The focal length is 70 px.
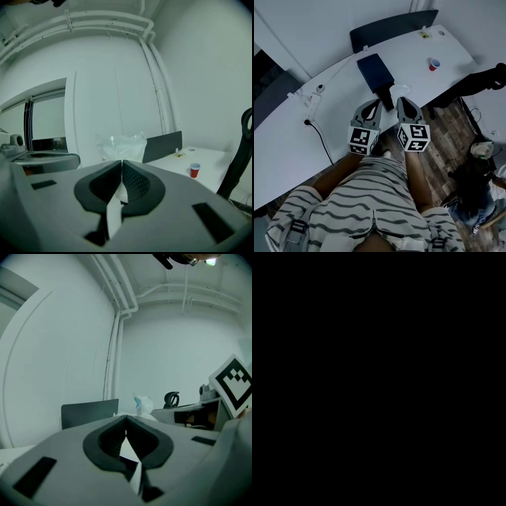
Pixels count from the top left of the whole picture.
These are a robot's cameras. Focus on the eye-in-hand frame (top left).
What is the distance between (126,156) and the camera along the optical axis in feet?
0.403

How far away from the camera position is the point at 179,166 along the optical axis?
0.524 meters

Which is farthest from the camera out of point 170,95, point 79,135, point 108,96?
point 170,95

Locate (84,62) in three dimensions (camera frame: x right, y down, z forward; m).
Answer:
(-0.523, -0.803, 0.691)

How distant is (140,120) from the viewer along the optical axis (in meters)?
0.829

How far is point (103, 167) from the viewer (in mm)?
80

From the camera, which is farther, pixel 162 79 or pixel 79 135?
pixel 162 79

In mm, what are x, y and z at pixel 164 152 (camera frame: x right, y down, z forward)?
(419, 290, 747)

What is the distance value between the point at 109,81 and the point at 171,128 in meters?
0.993

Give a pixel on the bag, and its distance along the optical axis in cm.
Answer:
[120, 144], 13.2 cm

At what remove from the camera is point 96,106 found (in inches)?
28.09

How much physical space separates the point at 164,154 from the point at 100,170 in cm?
85.5

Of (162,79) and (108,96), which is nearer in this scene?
(108,96)

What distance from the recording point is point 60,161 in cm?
8.1

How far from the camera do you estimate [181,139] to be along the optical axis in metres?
0.814

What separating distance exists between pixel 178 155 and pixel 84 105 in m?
1.150

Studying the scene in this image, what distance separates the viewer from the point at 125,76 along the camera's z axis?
817 mm

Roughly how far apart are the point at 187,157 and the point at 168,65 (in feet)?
4.379
